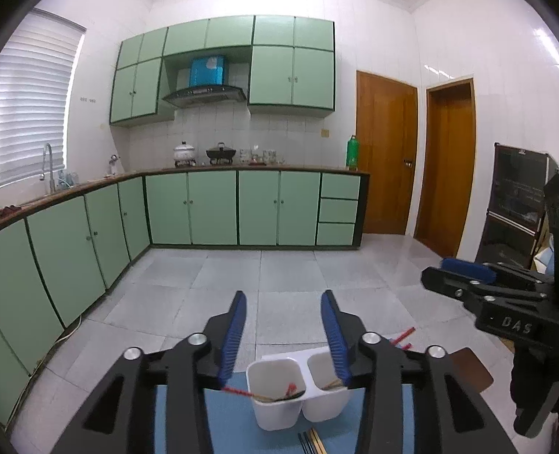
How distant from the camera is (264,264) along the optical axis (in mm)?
1855

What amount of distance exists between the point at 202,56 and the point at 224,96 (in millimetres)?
548

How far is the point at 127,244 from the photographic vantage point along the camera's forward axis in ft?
5.184

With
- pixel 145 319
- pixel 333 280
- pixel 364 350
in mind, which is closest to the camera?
pixel 364 350

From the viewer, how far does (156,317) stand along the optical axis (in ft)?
3.692

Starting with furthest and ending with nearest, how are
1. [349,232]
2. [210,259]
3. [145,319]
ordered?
1. [349,232]
2. [210,259]
3. [145,319]

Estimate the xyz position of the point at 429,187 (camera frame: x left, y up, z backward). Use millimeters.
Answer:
(-1878, 515, -2352)

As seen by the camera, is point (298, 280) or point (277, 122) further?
point (277, 122)

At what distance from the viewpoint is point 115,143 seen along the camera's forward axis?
1.883 m

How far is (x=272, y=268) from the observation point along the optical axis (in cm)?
179.7

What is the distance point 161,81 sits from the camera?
1668mm

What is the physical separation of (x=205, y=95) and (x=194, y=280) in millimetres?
1635

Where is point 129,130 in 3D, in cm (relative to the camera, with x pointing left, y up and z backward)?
(181.1, 119.7, -210.9)

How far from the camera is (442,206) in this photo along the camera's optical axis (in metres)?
2.178

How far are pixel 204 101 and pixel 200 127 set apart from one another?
307mm

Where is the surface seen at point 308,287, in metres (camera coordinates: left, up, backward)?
(-0.205, -0.426, -1.543)

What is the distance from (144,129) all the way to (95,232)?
159.3cm

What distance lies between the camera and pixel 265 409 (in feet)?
0.672

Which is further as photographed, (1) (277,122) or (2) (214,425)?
(1) (277,122)

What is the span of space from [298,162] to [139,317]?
207.2 centimetres

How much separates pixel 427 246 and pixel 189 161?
284.2 cm

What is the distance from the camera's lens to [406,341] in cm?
99.2

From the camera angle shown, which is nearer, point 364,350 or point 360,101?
point 364,350
